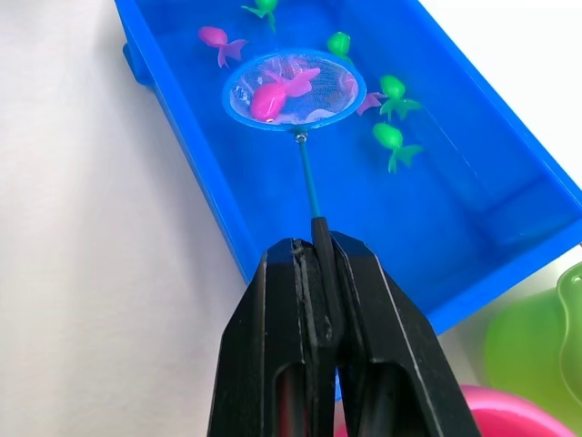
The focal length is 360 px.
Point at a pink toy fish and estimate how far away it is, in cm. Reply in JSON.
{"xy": [215, 36], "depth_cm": 25.5}
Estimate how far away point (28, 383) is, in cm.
19.0
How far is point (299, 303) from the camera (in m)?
0.065
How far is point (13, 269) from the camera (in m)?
0.210
